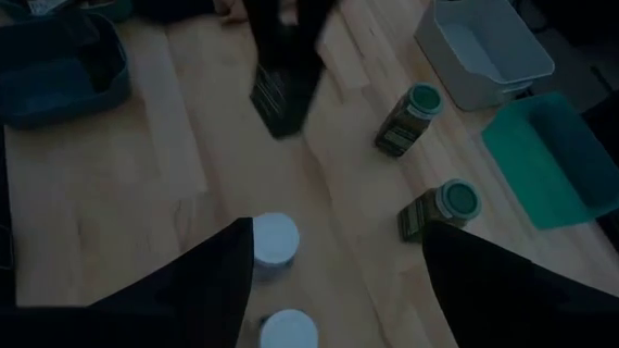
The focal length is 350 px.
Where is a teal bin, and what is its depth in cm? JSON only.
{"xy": [121, 8], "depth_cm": 47.5}
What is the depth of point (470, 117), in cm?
56.0
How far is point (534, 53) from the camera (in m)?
0.553
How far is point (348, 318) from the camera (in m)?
0.391
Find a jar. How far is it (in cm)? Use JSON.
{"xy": [446, 203], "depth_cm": 35.7}
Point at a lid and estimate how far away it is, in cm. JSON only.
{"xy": [288, 332], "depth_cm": 27.2}
